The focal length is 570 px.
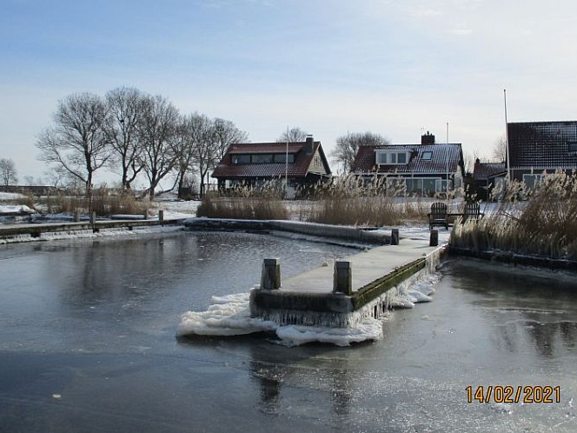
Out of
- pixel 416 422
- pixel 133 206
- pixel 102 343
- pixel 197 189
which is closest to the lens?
pixel 416 422

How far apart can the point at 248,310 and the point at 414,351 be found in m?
2.05

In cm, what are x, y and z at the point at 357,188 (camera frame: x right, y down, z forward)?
(240, -98, 2005)

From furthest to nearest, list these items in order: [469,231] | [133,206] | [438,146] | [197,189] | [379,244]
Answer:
[197,189], [438,146], [133,206], [379,244], [469,231]

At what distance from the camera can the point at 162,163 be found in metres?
51.1

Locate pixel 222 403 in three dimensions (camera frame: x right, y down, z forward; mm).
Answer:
(-514, 1467, 4495)

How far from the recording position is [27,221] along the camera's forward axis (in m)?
25.7

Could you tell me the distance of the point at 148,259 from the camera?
531 inches

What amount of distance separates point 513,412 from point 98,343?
4116 mm

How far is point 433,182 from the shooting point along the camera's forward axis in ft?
136

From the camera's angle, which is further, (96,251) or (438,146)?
(438,146)

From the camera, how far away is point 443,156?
42.7 m

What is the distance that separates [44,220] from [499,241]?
2029cm

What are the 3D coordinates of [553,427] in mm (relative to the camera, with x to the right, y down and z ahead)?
(1871, 1491, 4104)

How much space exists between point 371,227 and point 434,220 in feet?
6.76

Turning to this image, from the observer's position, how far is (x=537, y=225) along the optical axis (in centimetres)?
1181

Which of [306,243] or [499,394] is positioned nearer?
[499,394]

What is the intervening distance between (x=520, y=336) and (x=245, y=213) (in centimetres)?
1834

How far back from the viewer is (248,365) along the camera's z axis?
5443mm

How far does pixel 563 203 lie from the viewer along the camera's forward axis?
11366 millimetres

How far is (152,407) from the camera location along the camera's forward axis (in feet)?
14.5

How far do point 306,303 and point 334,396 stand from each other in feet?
5.94

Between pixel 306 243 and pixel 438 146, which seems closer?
pixel 306 243
